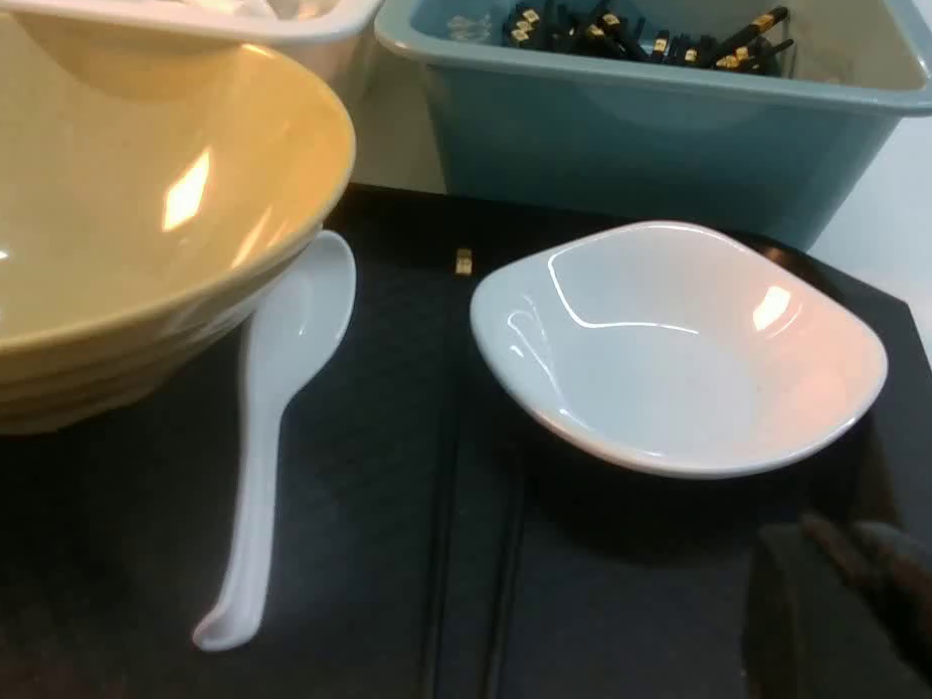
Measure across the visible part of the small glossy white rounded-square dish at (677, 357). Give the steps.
True size ~ 13.0 cm
Edge pixels: (515, 262), (830, 443)
Apparent size = sqrt((830 - 515)**2 + (443 - 262)**2) = 363 px
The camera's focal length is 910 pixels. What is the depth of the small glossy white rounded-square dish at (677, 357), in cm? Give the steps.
Distance = focal length * true size / apparent size = 910 * 13.0 / 363 = 32.6 cm
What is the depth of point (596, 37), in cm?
51.9
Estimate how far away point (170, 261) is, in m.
0.360
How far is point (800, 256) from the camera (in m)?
0.386
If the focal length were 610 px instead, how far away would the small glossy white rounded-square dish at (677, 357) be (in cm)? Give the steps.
Distance = focal length * true size / apparent size = 610 * 13.0 / 363 = 21.8 cm
